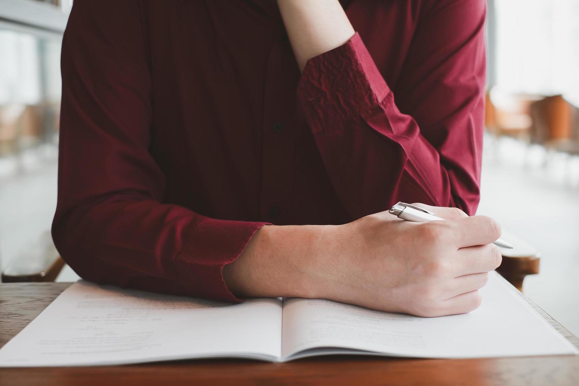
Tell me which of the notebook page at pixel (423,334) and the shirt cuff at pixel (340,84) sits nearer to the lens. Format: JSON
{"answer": "notebook page"}

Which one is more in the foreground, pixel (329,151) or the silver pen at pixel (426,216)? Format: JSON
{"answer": "silver pen at pixel (426,216)"}

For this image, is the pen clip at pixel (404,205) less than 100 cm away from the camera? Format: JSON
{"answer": true}

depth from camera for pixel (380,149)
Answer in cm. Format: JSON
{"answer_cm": 67.3}

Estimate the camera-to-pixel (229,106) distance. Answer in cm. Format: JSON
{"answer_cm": 76.6}

